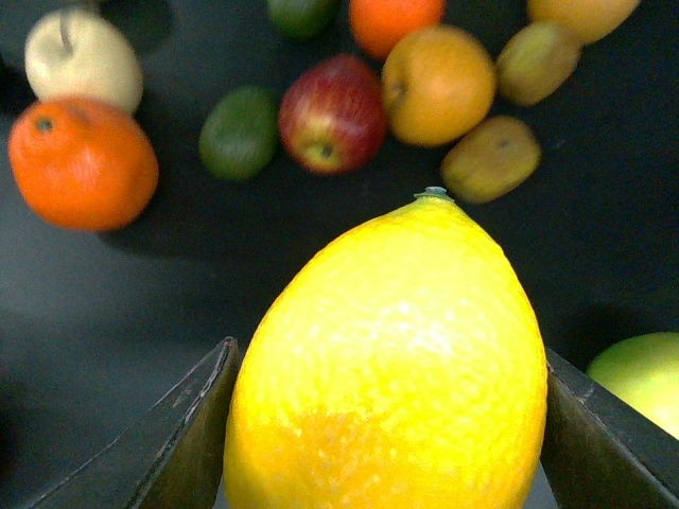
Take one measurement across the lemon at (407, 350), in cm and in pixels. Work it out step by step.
Actual span ≈ 5.8 cm
Edges: (247, 350), (544, 350)
Span in pixels = 544 − 247 = 297 px
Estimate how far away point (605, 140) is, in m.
0.364
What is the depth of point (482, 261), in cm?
7.9
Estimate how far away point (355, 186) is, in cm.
35.4
